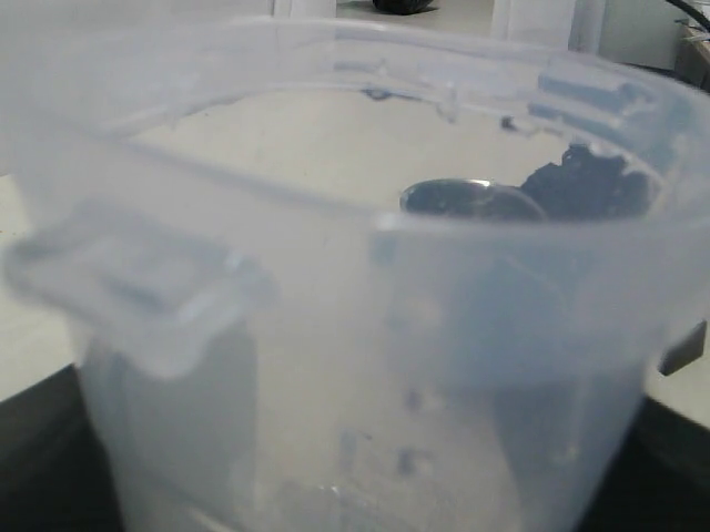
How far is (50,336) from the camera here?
267 millimetres

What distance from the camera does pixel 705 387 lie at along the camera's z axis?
0.259m

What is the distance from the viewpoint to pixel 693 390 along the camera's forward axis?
25.8cm

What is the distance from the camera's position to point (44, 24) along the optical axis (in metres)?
0.444

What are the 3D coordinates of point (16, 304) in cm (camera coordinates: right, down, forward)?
(-17.6, 3.3, 28.8)

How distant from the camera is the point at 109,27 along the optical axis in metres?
0.504

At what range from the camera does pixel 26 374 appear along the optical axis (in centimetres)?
24.5

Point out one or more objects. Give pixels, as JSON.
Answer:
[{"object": "beaker", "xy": [333, 333]}]

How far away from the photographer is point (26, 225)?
355mm

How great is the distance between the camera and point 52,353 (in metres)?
0.257
